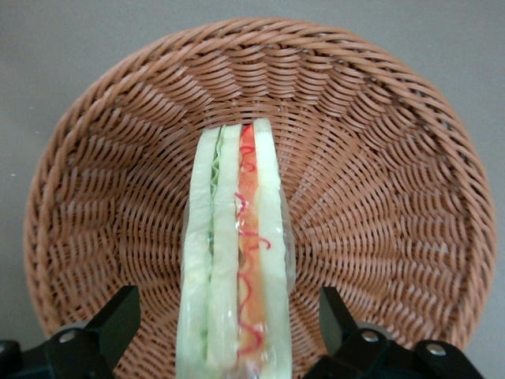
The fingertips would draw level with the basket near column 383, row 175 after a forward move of 3 inches.
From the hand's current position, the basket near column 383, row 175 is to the right.
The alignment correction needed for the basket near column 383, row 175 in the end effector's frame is 4 inches to the right and 2 inches up.
